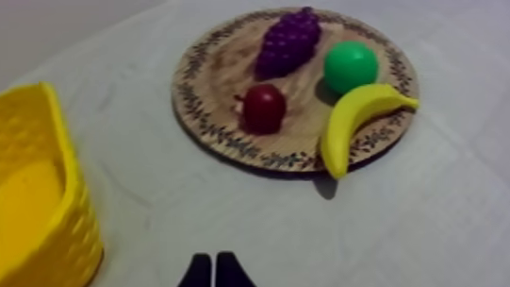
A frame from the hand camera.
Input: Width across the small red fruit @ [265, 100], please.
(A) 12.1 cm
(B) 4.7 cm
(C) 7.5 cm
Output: B
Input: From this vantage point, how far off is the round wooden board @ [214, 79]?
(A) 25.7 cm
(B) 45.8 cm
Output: B
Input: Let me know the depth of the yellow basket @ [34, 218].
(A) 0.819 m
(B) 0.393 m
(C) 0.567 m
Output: B
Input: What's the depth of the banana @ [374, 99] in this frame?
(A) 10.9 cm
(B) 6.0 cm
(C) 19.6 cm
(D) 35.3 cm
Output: D
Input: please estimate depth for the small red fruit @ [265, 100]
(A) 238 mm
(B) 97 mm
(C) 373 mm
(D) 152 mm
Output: C
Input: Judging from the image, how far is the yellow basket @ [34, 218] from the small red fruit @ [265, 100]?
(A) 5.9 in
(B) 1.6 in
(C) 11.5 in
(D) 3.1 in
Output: C
